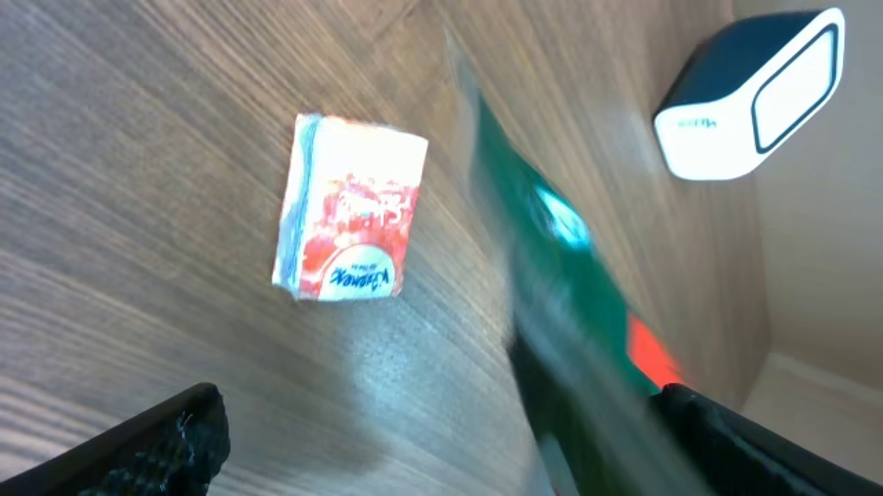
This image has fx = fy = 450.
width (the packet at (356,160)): 2.2 in
